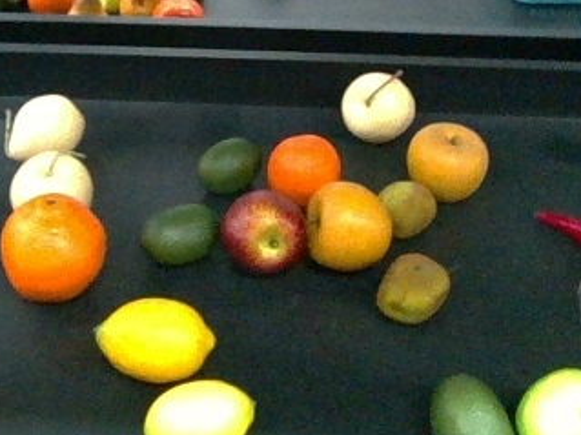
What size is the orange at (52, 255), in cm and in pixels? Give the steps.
True size ≈ 9.7 cm
Endpoints: (52, 193), (52, 301)
Size in the image = 301 - 193 = 108 px
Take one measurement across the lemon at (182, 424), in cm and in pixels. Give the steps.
True size ≈ 7.9 cm
Endpoints: (144, 424), (250, 424)
Size in the image = 250 - 144 = 106 px
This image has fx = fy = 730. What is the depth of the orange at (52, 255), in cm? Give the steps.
Depth = focal length * true size / size in the image = 730 * 9.7 / 108 = 65.6 cm
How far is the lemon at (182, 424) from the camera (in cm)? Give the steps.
Depth = focal length * true size / size in the image = 730 * 7.9 / 106 = 54.4 cm
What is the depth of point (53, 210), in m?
0.66
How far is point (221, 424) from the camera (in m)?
0.53
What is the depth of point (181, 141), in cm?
92.7
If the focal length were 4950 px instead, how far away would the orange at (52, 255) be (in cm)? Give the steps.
Depth = focal length * true size / size in the image = 4950 * 9.7 / 108 = 444.6 cm
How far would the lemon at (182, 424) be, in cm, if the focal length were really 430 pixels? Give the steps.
Depth = focal length * true size / size in the image = 430 * 7.9 / 106 = 32.0 cm
